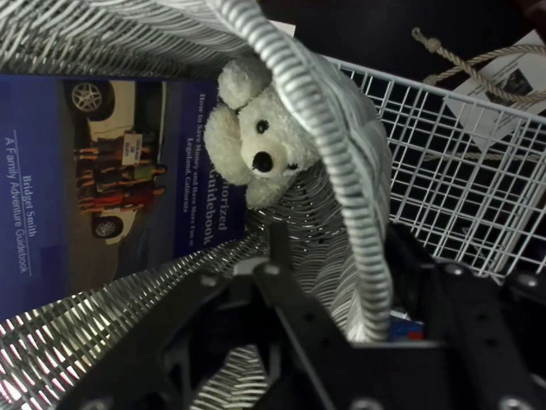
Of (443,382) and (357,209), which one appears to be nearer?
(443,382)

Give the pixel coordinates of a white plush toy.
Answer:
(260, 134)

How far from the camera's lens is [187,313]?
0.339 feet

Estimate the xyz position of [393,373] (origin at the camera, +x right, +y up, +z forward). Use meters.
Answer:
(0.025, -0.035, 0.089)

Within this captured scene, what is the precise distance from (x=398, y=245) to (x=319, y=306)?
2.35 inches

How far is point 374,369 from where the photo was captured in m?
0.081

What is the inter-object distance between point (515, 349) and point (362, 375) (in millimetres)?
35

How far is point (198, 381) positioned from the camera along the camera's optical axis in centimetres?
11.1

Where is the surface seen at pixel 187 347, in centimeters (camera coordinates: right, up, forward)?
(-2.1, -3.4, 10.0)

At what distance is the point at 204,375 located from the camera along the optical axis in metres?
0.115

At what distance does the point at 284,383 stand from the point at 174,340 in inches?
1.05

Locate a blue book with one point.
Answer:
[90, 188]

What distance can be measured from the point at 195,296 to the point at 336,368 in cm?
4.6

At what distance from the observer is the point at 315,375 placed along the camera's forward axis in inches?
2.99

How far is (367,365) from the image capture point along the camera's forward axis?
0.081 metres

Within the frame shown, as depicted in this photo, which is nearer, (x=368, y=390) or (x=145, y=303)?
(x=368, y=390)

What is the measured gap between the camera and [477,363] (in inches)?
3.19

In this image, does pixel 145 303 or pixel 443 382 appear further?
pixel 145 303

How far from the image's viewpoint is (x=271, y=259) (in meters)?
0.137
